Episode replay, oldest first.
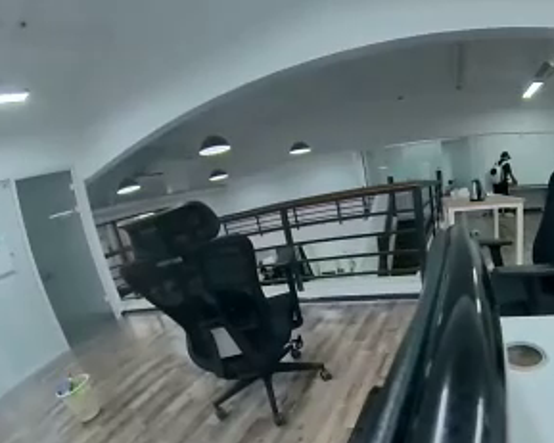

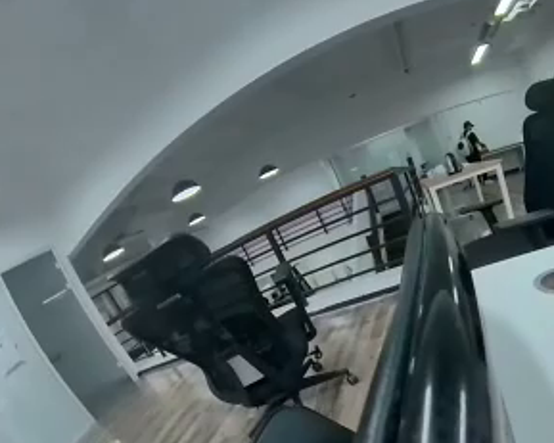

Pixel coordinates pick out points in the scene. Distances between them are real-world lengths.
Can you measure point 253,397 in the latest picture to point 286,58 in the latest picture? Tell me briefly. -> Roughly 2.58 m in a straight line.
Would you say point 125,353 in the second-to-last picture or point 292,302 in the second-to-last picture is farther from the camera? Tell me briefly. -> Point 125,353 in the second-to-last picture is more distant.
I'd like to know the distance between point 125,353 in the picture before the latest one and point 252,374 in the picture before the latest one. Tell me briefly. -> They're about 2.37 m apart.
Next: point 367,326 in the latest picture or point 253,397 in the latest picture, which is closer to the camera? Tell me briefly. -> The nearer one is point 253,397 in the latest picture.
